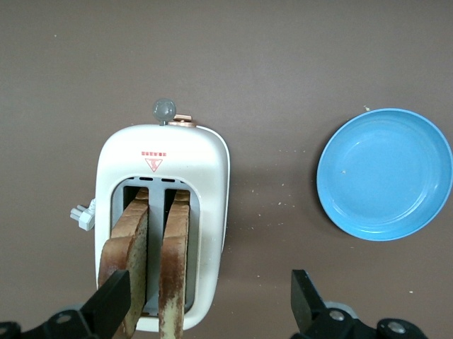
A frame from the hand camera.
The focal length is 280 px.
In the end effector frame, the vertical misalignment between the approach axis and the plate seen at x=384, y=179 is 3 centimeters up.
The axial distance from the jaws to the plate seen at x=384, y=179 is 26 centimeters.
Laterally, the plate seen at x=384, y=179 lies away from the gripper tips by 25 centimeters right.
